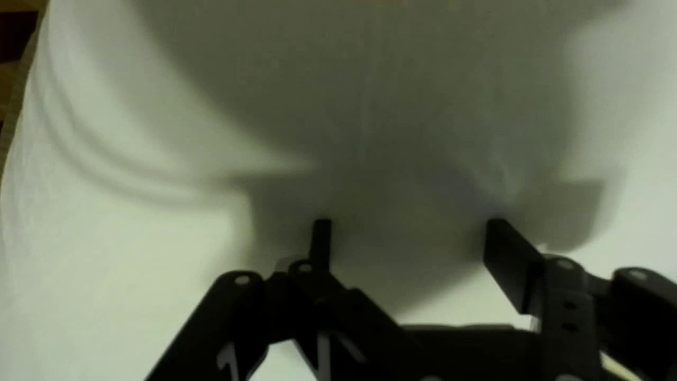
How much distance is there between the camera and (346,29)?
0.134 meters

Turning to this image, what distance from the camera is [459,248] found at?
0.565ft

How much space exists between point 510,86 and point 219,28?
0.106 m

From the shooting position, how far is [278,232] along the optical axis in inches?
6.54

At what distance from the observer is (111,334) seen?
0.629ft

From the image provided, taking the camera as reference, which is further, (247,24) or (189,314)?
(189,314)

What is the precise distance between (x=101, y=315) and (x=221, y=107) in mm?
123

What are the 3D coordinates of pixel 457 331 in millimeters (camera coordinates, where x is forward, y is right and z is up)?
(96, 29, -34)

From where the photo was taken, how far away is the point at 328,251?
13.5 centimetres

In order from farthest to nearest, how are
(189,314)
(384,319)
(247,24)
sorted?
(189,314)
(247,24)
(384,319)

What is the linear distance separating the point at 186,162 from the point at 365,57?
8.1cm

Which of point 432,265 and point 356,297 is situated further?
point 432,265

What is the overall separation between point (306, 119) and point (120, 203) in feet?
0.288

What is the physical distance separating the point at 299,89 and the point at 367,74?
26 millimetres

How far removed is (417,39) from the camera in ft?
0.445

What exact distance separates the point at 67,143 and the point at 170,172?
0.045 meters

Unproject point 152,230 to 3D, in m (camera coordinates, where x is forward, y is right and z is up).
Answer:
(0.167, -0.081, -0.016)

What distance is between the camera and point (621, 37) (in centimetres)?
13.7

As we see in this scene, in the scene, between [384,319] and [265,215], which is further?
[265,215]

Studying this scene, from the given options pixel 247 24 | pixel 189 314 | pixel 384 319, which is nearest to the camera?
pixel 384 319

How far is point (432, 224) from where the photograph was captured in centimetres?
16.7

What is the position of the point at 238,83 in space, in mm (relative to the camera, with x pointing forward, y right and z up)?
(141, -37, 39)

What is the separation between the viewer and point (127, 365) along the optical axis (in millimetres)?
200
